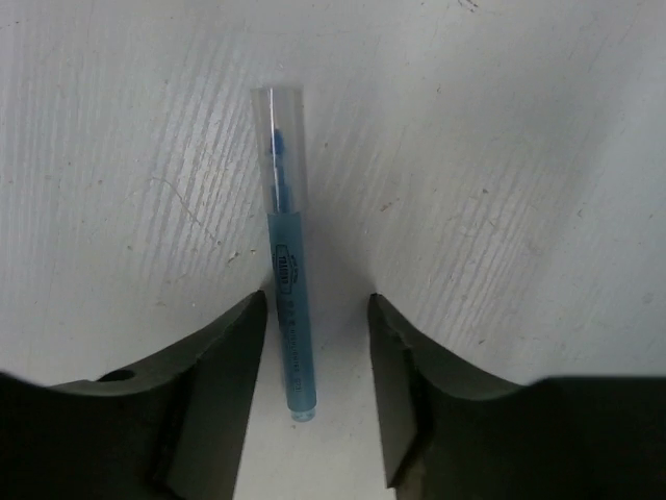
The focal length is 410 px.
Operator: I want to know how far the point at column 456, row 65 is from the camera. Give it in cm. Just the number.
Robot: 12.6
Operator: I want to know how far the point at column 431, row 221 is from the camera. Give it in cm. Just the number.
Robot: 14.1
Operator: hey which is further back, the point at column 390, row 400 or the point at column 263, row 72
Robot: point at column 263, row 72
Operator: Please tell me the depth of the point at column 389, row 304 as seen from the camera. Give it in cm. Just the number.
Robot: 12.7
Operator: Tell me whether the point at column 445, row 385 is closer to the camera than the point at column 547, row 44. Yes or no?
Robot: yes
Operator: Estimate the distance that separates the point at column 547, row 44 and the point at column 263, row 72. Give it in cm. Just the number.
Robot: 8.8
